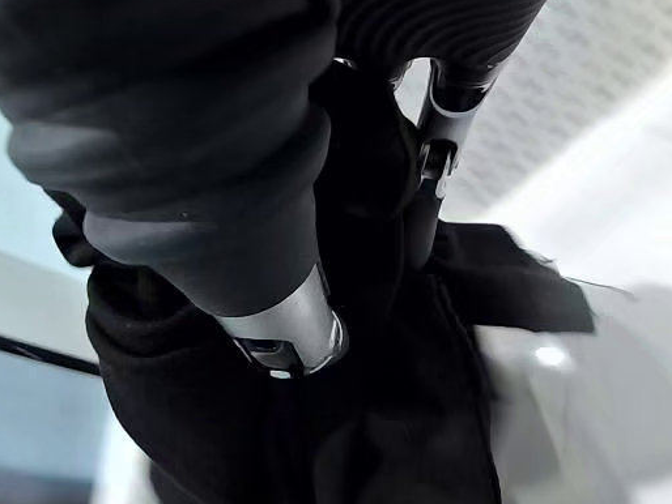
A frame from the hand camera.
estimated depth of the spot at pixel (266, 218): 6.1 centimetres
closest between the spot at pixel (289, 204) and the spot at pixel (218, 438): the spot at pixel (289, 204)
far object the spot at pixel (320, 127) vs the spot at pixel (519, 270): the spot at pixel (519, 270)
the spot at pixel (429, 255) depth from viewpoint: 14.3 centimetres
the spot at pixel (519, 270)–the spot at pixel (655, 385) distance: 6.1 centimetres
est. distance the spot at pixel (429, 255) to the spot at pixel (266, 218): 9.3 centimetres
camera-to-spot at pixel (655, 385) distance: 14.5 centimetres
